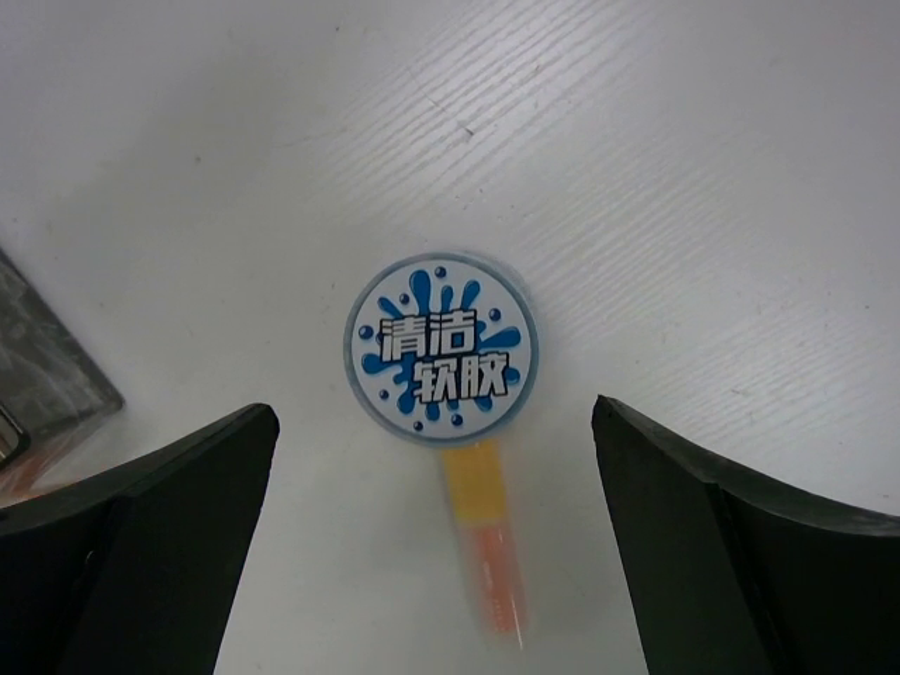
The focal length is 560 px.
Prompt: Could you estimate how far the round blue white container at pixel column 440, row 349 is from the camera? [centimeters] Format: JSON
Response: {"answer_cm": 17.7}

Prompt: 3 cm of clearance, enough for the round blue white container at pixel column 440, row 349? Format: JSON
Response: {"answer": false}

